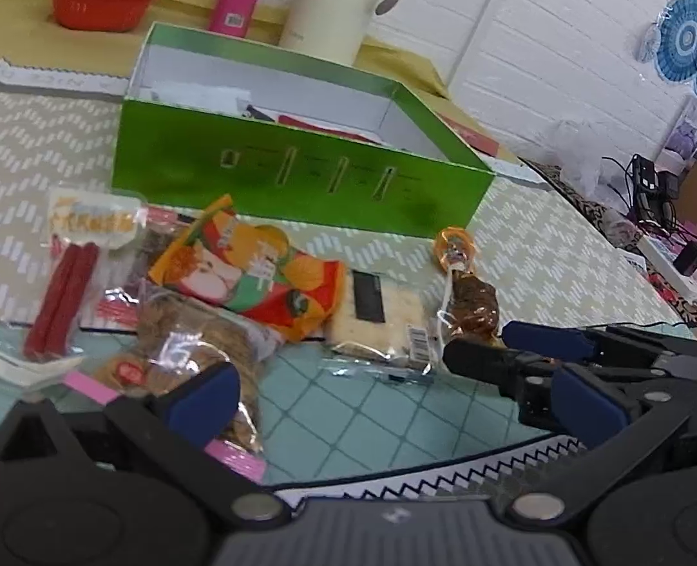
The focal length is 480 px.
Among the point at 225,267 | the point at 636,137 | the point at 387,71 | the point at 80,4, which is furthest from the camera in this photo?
the point at 636,137

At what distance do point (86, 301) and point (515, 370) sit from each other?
0.20 meters

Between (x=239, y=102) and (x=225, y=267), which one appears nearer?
(x=225, y=267)

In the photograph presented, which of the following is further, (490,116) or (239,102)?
(490,116)

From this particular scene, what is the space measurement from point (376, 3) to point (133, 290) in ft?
2.12

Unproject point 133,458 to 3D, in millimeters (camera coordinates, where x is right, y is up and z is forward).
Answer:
(-42, -34, 82)

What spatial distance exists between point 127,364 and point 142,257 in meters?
0.09

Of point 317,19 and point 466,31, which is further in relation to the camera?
point 466,31

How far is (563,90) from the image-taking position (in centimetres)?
100.8

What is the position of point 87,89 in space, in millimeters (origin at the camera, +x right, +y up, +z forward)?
(-254, 177, 381)

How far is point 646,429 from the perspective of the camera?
0.07 meters

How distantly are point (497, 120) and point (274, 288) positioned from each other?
0.94 metres

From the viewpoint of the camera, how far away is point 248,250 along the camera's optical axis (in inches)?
9.92

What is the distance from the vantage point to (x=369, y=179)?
0.33 metres

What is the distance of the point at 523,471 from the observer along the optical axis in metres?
0.23

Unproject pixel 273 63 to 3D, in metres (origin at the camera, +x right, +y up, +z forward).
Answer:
(-0.080, 0.218, 0.443)

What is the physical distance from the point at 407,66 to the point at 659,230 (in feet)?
2.52

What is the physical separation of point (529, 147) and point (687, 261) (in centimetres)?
49.3

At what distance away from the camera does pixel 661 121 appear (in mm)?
1175

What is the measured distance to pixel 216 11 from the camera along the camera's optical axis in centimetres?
64.1

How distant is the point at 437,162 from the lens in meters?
0.33

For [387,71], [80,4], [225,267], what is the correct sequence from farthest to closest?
[387,71], [80,4], [225,267]

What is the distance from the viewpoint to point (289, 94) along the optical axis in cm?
47.1
